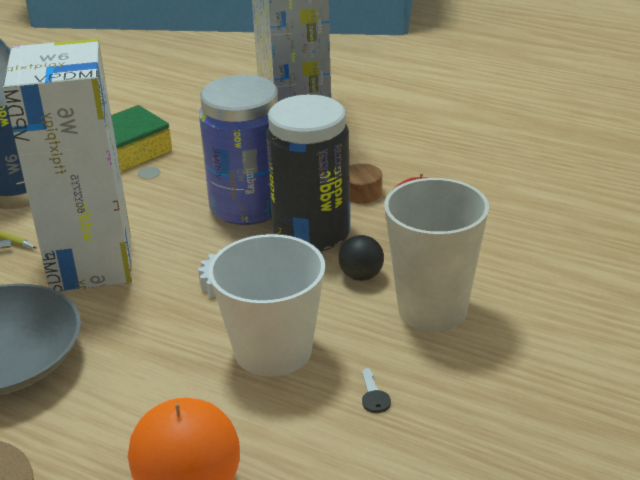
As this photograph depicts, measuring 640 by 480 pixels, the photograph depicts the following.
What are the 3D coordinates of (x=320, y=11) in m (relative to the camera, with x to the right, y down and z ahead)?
(0.000, -0.212, 0.955)

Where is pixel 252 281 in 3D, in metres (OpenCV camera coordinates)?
(-0.054, 0.033, 0.824)

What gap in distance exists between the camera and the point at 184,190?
3.384 feet

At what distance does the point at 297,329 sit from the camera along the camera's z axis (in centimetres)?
77.1

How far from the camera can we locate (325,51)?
3.209 ft

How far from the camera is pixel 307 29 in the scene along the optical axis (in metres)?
0.963

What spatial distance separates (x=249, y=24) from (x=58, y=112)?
0.587m

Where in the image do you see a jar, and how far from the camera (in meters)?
[237, 147], 0.922 meters

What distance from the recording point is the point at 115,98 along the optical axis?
1.208 metres

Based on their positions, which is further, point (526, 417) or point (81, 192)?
point (81, 192)

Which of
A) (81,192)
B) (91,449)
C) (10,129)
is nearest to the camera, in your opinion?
(91,449)

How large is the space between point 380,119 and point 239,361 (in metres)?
0.429

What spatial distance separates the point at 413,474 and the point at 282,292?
0.637ft

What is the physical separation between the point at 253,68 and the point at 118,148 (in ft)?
0.897

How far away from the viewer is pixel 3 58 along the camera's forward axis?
946mm

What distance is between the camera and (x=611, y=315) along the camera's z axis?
847 mm

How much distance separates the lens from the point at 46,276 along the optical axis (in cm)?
88.7

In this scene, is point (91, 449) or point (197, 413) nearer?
point (197, 413)
